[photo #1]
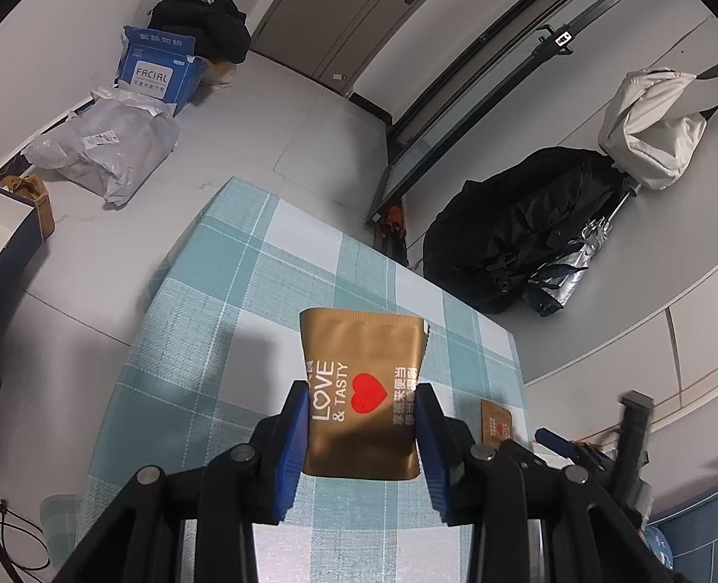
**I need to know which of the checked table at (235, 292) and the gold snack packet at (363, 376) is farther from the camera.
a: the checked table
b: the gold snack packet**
a

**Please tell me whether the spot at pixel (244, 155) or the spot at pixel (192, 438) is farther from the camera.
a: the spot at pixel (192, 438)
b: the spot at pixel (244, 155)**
b

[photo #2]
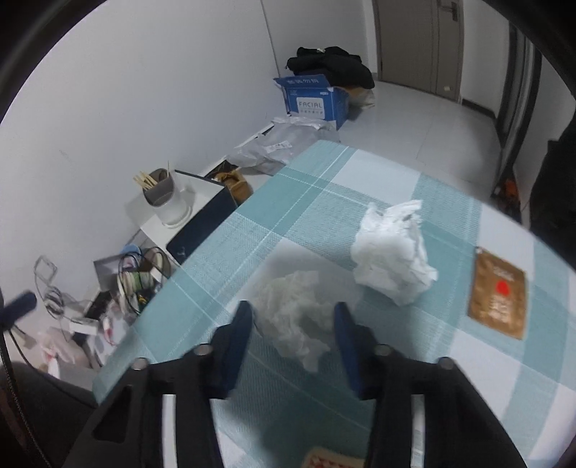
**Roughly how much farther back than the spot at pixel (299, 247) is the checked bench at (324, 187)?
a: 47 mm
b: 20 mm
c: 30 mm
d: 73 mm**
c

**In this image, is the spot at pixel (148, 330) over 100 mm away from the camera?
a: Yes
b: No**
a

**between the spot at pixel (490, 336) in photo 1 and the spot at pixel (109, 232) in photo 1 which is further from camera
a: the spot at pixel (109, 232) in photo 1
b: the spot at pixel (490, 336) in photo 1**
a

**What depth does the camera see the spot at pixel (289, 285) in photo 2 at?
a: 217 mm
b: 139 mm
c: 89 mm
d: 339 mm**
b

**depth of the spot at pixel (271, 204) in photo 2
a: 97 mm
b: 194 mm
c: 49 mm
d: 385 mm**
b

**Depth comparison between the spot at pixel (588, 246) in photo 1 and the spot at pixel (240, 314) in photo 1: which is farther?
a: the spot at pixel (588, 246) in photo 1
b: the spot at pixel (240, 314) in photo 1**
a

